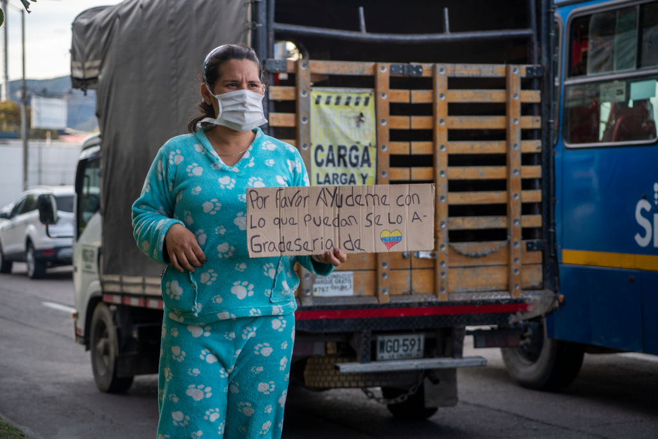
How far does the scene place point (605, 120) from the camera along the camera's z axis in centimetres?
714

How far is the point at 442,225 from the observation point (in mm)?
5703

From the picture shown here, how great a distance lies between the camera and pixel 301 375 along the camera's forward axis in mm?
5980

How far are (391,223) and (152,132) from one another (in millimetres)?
3691

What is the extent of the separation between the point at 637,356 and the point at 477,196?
190 inches

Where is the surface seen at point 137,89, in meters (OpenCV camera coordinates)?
(-1.42, -0.97, 6.47)

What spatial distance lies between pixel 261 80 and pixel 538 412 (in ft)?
15.3

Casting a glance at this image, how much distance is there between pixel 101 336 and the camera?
7875 mm

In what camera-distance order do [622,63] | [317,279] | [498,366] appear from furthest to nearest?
[498,366], [622,63], [317,279]

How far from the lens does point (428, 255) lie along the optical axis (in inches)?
225

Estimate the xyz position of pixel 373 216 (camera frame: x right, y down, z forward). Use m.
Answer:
(0.15, -0.01, 3.04)

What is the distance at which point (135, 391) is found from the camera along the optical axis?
8000 millimetres

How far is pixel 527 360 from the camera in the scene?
7.98 m

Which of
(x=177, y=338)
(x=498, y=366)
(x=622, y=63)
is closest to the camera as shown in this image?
(x=177, y=338)

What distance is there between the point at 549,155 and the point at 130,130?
3.10m

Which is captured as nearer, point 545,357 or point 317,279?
point 317,279

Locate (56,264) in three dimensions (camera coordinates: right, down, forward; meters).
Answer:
(-6.00, 0.99, 19.19)

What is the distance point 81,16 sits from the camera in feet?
23.7

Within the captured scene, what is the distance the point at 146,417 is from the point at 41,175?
39.6m

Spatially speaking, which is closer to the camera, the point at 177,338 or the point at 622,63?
the point at 177,338

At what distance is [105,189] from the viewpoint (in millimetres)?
7113

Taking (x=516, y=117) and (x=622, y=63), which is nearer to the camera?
(x=516, y=117)

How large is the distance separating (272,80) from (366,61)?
2.42 m
